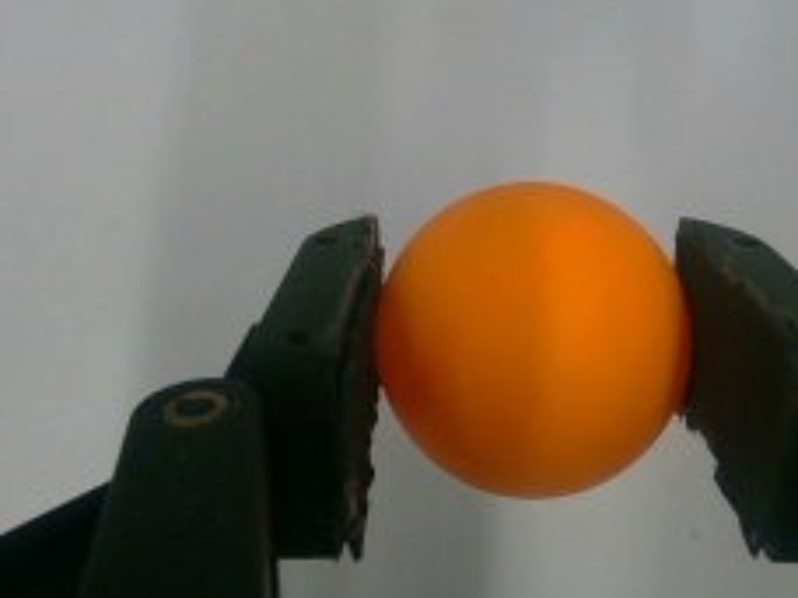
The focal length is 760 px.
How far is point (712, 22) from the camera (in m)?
0.22
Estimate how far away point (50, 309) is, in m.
0.23
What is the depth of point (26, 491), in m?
0.22
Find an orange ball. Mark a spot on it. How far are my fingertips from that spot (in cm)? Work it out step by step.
Where the fingertips would meet: at (526, 281), depth ≈ 11.4 cm
Orange ball: at (530, 319), depth ≈ 7.3 cm
Forward = object depth - fingertip depth = 7.3 - 11.4 = -4.1 cm
Right of the fingertips ≈ -0.3 cm
Down from the fingertips ≈ 0.1 cm
Distance = sqrt(forward^2 + right^2 + down^2) = sqrt((-4.1)^2 + (-0.3)^2 + 0.1^2) = 4.1 cm
